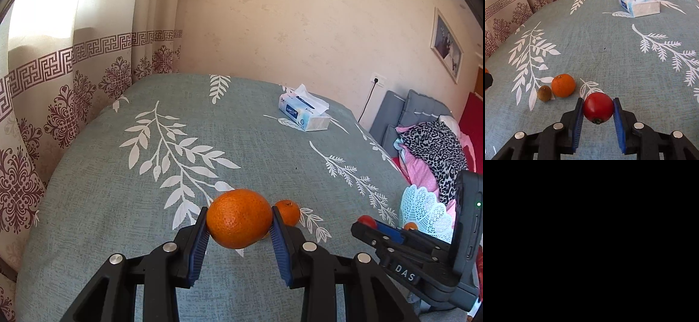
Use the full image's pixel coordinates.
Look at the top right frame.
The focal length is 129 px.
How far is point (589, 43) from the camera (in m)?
0.29
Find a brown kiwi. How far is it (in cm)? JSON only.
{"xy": [544, 93], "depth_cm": 20.0}
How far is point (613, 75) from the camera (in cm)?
21.9
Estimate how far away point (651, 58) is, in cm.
22.3
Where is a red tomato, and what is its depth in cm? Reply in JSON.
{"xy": [598, 107], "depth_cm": 10.7}
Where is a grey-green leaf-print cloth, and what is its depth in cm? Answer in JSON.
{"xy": [609, 49], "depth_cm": 26.5}
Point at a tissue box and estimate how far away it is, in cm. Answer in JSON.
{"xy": [638, 5], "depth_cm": 30.7}
